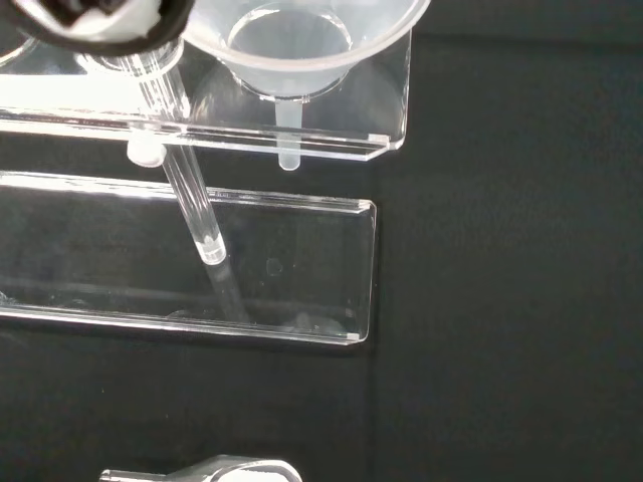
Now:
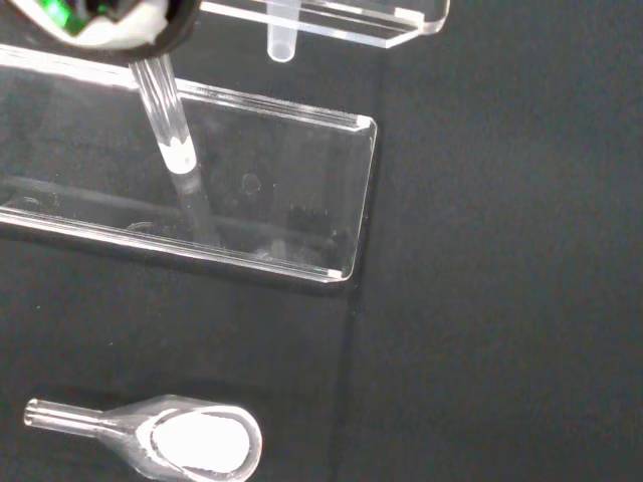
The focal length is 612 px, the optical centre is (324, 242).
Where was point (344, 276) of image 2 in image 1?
[361, 338]
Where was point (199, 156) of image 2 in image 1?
[228, 248]
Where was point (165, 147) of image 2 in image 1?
[200, 244]
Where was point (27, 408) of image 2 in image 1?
[102, 477]
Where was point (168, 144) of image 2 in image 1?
[202, 241]
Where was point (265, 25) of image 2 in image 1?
[273, 133]
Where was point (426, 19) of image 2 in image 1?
[390, 140]
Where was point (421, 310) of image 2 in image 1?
[432, 361]
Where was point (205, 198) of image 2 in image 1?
[235, 283]
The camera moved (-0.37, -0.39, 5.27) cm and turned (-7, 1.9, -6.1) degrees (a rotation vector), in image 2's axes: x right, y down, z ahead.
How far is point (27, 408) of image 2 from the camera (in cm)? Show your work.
In image 1: (102, 477)
Lens distortion: small
Without the rotation = (102, 477) rotated by (7, -1.9, 6.1) degrees = (68, 372)
Shift in x = 68 - 27 = 41 px
Pixels from centre = 68 - 324 = -256 px
Depth = (focal length * move right - pixels from centre * move ahead) / shift = (612 * (-0.37) - (-256) * 5.27) / 41 = (-226.44 - (-1349.12)) / 41 = 1122.68 / 41 = 27.4 cm
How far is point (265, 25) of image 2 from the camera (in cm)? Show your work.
In image 1: (273, 133)
Lens distortion: small
Without the rotation = (273, 133) rotated by (7, -1.9, 6.1) degrees = (267, 47)
Shift in y = 47 - 25 = 22 px
Pixels from centre = 47 - 242 = -195 px
Depth = (focal length * move down - pixels from centre * move ahead) / shift = (612 * (-0.39) - (-195) * 5.27) / 22 = (-238.68 - (-1027.65)) / 22 = 788.97 / 22 = 35.9 cm
